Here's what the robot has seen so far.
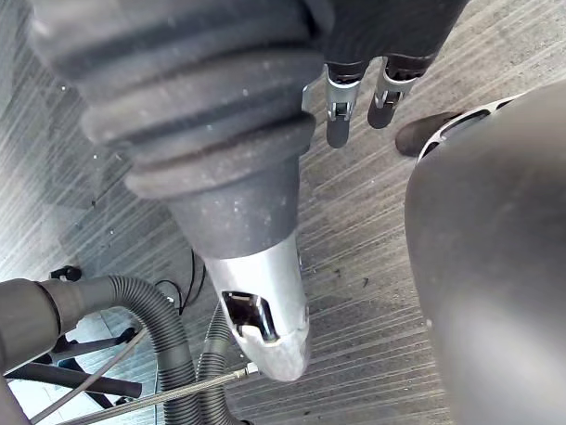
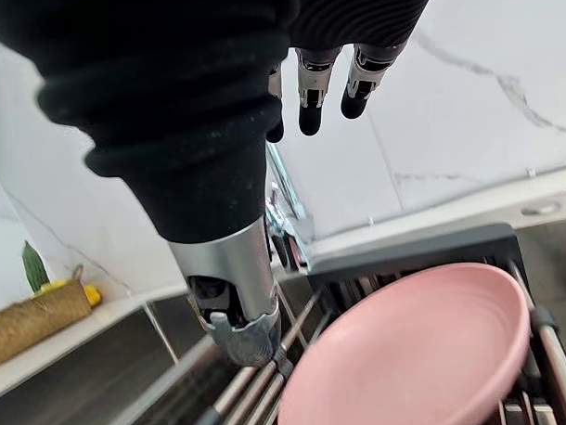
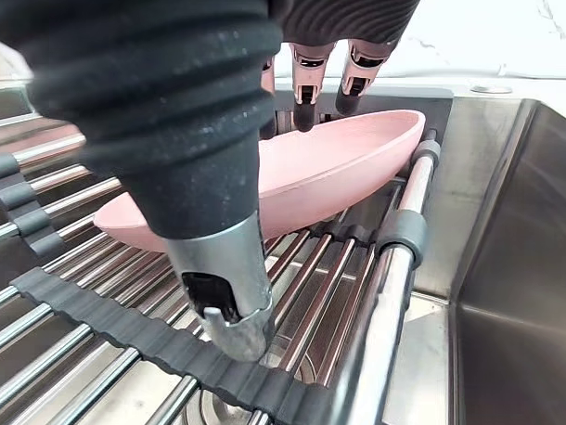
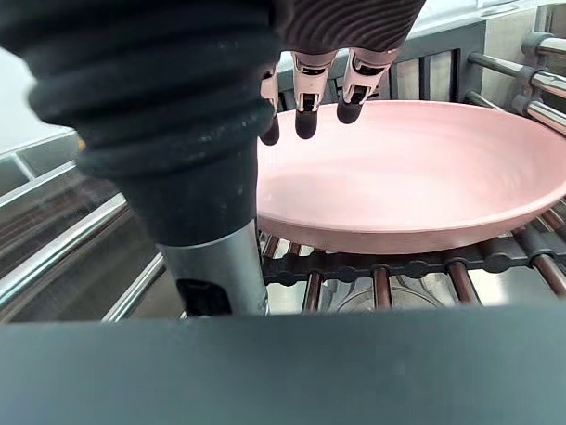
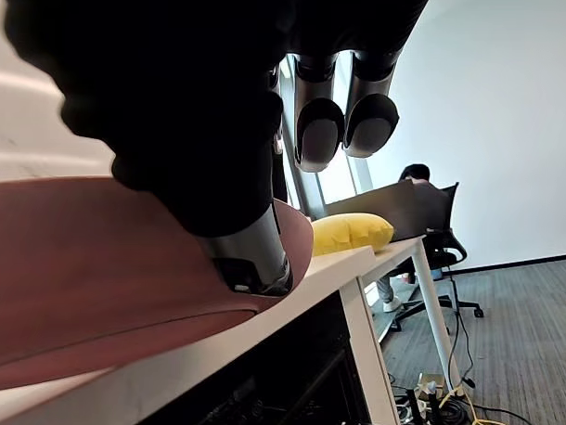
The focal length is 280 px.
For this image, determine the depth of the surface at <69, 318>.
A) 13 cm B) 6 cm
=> B)
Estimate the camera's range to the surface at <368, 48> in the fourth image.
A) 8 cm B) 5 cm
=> A)
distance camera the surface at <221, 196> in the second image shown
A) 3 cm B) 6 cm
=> B)
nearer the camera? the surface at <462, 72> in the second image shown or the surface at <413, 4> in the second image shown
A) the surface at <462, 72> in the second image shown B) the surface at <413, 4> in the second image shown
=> B)
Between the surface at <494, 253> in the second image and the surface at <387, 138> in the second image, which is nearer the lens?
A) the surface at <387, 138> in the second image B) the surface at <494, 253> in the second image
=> B)
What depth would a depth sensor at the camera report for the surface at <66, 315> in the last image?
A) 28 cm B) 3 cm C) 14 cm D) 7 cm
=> D)
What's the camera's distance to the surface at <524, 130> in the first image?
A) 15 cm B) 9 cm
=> B)
